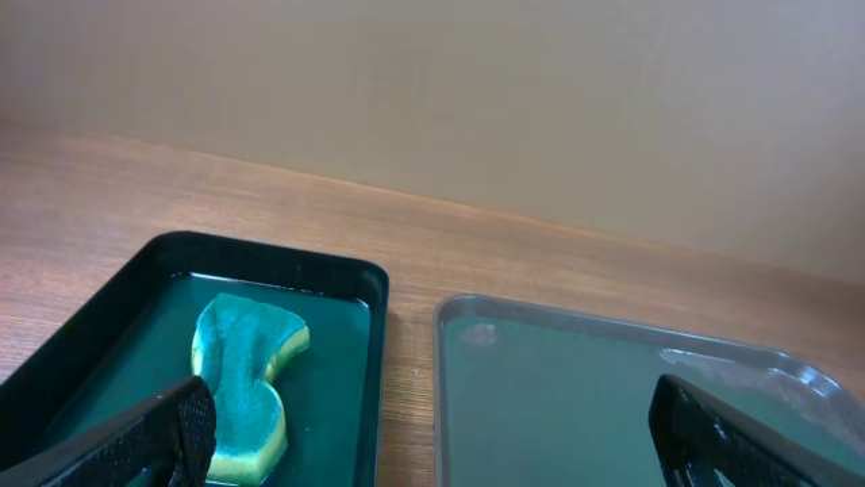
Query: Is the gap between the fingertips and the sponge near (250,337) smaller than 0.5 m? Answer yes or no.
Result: Yes
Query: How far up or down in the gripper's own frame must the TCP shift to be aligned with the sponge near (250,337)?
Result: Down by 0.105 m
